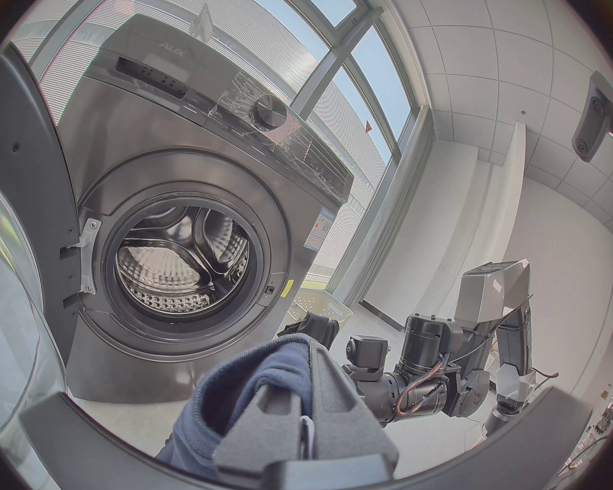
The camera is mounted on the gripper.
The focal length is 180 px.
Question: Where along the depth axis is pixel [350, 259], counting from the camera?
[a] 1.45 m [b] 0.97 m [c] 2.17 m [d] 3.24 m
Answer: [c]

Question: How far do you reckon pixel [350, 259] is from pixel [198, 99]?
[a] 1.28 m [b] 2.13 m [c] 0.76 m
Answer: [b]

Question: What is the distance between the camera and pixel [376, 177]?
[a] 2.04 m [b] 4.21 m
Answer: [a]

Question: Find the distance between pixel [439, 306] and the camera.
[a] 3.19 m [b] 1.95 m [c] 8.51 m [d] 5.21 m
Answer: [b]

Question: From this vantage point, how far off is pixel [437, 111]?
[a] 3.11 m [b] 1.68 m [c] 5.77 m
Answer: [b]

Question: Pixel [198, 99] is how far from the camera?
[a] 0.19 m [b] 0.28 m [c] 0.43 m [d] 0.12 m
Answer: [a]

